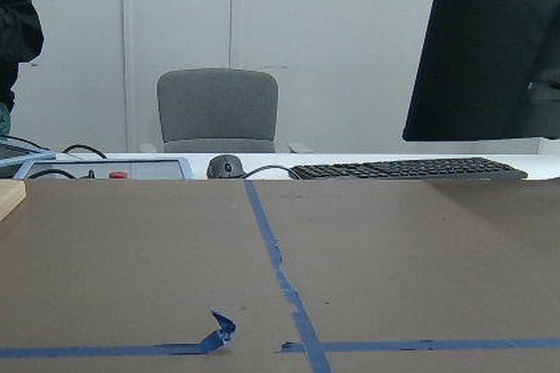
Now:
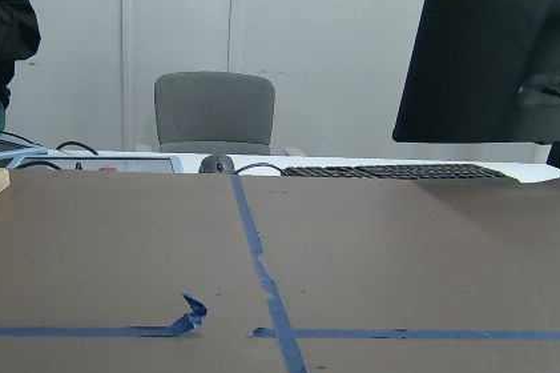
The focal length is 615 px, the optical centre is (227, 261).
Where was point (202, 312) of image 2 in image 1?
[231, 328]
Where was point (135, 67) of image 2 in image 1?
[137, 65]
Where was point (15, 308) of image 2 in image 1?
[45, 327]
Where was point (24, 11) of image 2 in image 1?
[26, 12]
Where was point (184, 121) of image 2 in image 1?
[187, 119]
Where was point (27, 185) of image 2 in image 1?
[43, 197]
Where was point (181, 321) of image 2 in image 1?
[211, 338]
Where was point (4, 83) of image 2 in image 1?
[8, 86]
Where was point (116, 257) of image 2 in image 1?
[139, 271]
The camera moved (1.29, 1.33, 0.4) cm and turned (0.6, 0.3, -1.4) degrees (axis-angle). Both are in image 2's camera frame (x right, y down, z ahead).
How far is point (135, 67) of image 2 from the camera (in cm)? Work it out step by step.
Same point in image 1: (137, 65)
Lens distortion: small
With the camera's turn undone = (137, 65) rotated by (-0.6, -0.3, 1.4) degrees = (139, 70)
Shift in x = 139 - 135 = 4 px, too small to triangulate
Depth ≈ 246.0 cm
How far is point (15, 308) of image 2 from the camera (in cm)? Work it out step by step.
Same point in image 1: (45, 327)
Lens distortion: small
With the camera's turn undone = (45, 327) rotated by (-0.6, -0.3, 1.4) degrees = (40, 329)
Shift in x = 40 - 15 = 25 px
Pixels from centre = 40 - 227 = -187 px
Depth = (focal length * move right - pixels from centre * move ahead) / shift = (615 * 1.29 - (-187) * 0.4) / 25 = (793.35 - (-74.8)) / 25 = 868.15 / 25 = 34.7 cm
